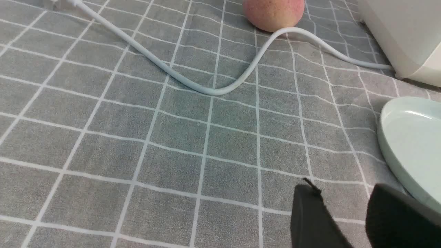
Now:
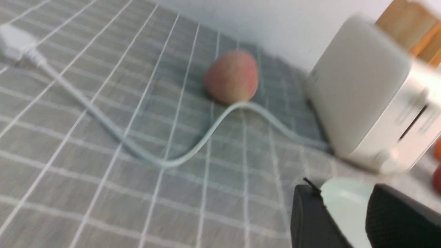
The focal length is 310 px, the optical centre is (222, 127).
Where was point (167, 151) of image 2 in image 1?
[214, 80]
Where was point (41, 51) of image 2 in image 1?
out of view
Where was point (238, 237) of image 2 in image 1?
[298, 157]
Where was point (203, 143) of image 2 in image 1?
[250, 71]
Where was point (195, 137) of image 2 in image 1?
[241, 66]
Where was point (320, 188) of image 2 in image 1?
[383, 106]
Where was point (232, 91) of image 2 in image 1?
[275, 17]
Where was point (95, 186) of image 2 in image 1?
[150, 114]
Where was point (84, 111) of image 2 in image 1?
[127, 46]
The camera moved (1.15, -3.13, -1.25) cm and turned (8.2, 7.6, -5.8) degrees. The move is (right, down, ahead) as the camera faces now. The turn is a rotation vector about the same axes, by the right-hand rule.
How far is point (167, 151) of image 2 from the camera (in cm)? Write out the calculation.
Same point in image 1: (214, 80)
Lens distortion: small
Without the rotation = (214, 80) rotated by (-8.2, -7.6, 5.8) degrees = (175, 122)
Shift in y = 122 − 151 = -29 px
Pixels from centre = 122 − 127 = -5 px
Depth = (focal length × move down − pixels from centre × move ahead) / shift = (310 × (-3.13) − (-5) × (-1.25)) / (-29) = (-970.3 − 6.25) / (-29) = -976.55 / (-29) = 33.7 cm
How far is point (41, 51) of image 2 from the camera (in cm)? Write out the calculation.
Same point in image 1: out of view, so can't triangulate
Depth by eye ≈ 35.6 cm
